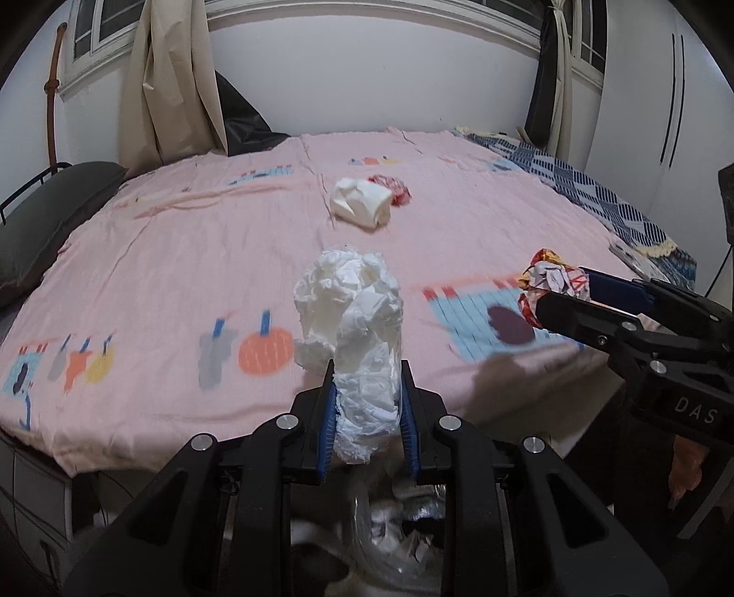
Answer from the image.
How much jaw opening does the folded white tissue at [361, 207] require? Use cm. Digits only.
8.1
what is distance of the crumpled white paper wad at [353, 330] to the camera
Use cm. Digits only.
10.1
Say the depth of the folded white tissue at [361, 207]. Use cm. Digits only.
32.7
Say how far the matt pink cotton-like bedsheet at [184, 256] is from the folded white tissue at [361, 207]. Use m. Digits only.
0.236
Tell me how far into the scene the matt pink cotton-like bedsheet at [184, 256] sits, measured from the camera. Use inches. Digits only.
12.1
